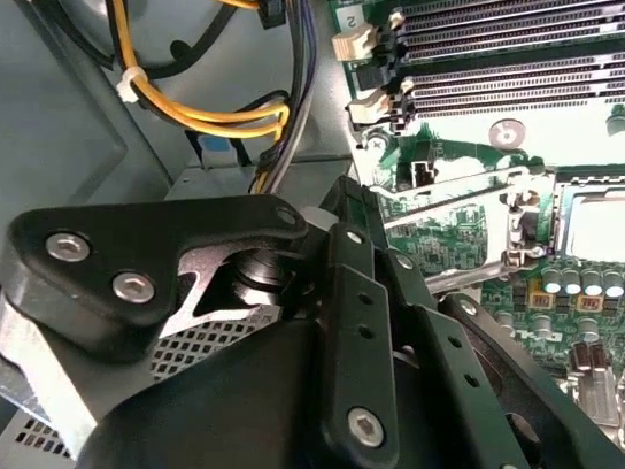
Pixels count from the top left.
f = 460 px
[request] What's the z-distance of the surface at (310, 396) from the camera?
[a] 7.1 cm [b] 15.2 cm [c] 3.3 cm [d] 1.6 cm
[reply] [a] 7.1 cm
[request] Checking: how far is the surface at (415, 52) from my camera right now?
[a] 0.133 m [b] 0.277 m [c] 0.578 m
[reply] [a] 0.133 m
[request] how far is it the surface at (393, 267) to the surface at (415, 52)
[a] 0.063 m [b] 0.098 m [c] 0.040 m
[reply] [a] 0.063 m
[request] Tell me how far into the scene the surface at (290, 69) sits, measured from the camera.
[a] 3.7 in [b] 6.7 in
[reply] [b] 6.7 in
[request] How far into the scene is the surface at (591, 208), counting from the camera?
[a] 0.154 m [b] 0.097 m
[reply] [a] 0.154 m
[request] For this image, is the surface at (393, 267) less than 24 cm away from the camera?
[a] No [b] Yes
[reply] [b] Yes
